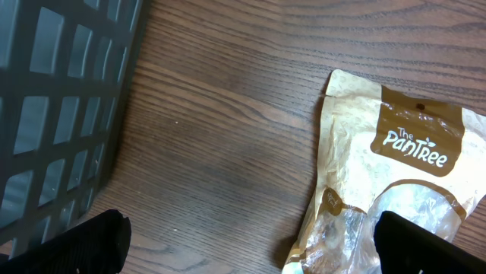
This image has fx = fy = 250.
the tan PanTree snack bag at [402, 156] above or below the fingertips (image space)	Above.
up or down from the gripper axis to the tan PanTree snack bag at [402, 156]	Down.
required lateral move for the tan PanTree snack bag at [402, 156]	Right.
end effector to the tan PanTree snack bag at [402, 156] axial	9.8 centimetres.
